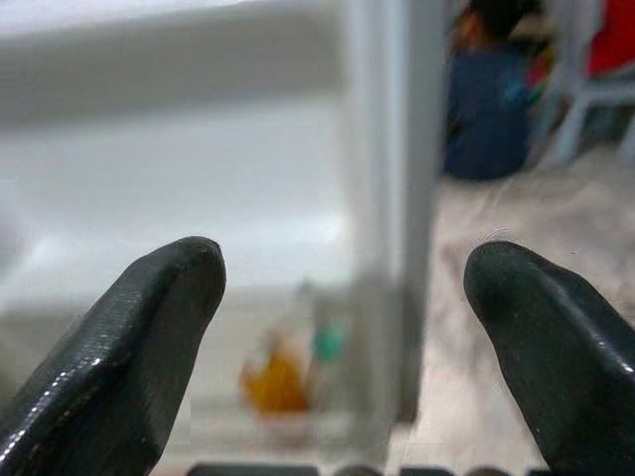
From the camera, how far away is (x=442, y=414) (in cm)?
84.6

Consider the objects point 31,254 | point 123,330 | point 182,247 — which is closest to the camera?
point 123,330

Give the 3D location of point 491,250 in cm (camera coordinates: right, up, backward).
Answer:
(4.0, -0.3, -9.6)

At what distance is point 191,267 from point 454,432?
88.5 centimetres

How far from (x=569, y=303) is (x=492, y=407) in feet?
2.975

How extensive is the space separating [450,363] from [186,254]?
93.1 centimetres

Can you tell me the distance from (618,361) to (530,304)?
0.019 m

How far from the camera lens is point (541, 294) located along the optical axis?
0.076 metres

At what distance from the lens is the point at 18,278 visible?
37.4 centimetres

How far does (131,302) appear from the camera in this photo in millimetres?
65

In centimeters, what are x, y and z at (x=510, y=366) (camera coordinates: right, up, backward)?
(4.0, -2.8, -8.7)

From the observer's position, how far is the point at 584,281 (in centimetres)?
7.2

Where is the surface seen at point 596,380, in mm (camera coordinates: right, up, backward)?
(43, -22, -63)

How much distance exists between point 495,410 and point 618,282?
460 mm

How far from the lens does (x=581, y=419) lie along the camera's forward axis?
6.6cm

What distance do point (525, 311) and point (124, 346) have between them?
0.072 metres

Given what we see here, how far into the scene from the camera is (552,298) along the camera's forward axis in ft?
0.240

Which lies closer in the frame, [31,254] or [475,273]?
[475,273]

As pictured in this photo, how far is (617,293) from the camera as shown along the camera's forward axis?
0.966 m

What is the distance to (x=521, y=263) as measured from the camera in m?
0.083

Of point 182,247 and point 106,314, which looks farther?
point 182,247

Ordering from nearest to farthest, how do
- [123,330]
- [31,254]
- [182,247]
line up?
[123,330]
[182,247]
[31,254]
